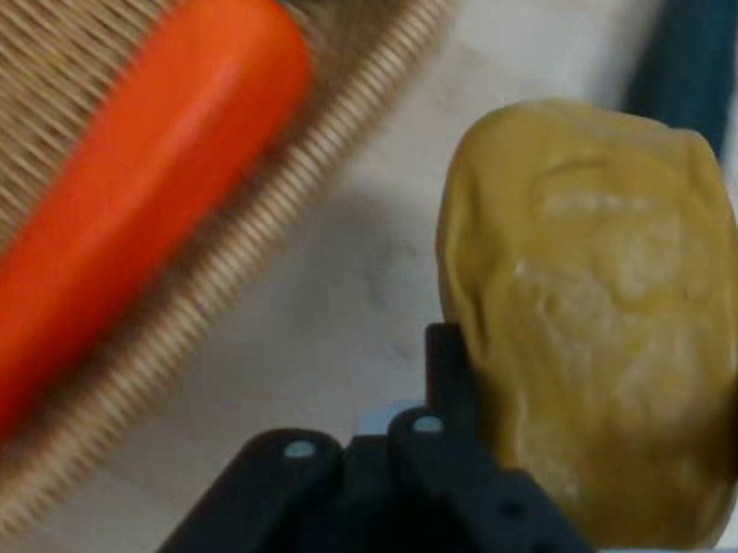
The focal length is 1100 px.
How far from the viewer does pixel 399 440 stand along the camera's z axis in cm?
14.0

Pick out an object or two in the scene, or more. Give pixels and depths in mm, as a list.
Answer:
- carrot [108, 236]: 303 mm

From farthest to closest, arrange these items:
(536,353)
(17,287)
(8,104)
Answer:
(8,104) → (17,287) → (536,353)

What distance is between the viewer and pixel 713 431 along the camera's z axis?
6.66 inches

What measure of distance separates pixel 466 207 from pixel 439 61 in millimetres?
175

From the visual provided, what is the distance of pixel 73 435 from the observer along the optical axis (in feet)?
0.830

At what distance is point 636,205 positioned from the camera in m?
0.176

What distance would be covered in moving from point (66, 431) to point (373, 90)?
0.108 metres

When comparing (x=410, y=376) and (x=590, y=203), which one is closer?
(x=590, y=203)

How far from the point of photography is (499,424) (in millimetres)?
168

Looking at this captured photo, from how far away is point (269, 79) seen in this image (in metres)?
0.311

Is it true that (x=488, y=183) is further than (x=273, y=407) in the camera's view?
No

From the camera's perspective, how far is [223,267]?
10.24 inches

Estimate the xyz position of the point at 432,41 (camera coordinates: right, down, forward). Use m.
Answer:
(0.016, -0.061, 0.283)

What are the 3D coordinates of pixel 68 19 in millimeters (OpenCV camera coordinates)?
(-95, -82, 355)

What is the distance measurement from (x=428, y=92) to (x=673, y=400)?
197 millimetres

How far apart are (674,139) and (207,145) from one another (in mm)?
153

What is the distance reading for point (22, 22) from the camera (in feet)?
1.158
